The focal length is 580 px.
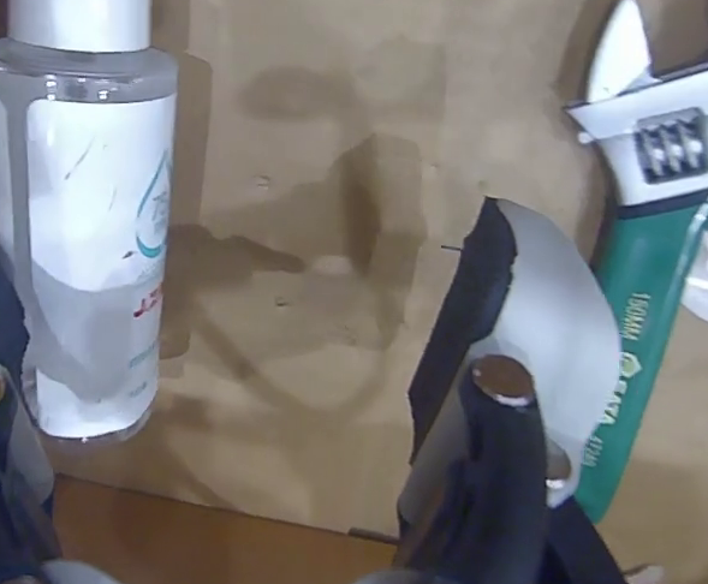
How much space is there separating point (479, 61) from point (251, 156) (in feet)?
0.18

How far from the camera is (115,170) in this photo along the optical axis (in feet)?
0.33

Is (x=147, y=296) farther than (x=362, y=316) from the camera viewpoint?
No

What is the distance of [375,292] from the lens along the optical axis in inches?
6.14

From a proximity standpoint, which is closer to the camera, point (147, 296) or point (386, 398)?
point (147, 296)

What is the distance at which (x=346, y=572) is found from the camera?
194 millimetres

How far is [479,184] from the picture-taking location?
0.463ft

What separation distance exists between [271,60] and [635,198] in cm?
8.4

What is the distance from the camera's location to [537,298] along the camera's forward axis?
0.10 m

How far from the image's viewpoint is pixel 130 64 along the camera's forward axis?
0.316ft

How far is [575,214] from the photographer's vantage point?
0.15 metres

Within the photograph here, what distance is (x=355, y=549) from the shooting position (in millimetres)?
201

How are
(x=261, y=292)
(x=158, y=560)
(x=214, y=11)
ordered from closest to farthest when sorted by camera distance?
(x=214, y=11) → (x=261, y=292) → (x=158, y=560)

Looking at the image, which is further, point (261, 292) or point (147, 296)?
point (261, 292)

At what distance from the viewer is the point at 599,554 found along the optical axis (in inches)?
3.48

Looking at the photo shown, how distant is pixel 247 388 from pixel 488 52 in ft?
0.37

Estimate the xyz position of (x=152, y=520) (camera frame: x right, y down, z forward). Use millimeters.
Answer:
(-67, 77, 188)

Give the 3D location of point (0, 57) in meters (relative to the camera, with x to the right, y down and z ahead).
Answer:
(-0.062, -0.041, 0.089)

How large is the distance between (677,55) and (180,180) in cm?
11.3

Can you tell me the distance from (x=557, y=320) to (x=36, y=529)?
0.268 feet

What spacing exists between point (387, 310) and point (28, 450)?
0.10 m

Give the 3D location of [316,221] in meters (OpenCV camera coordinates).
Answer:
(-0.010, -0.017, 0.145)

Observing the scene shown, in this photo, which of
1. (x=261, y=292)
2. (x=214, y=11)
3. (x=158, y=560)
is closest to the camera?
(x=214, y=11)
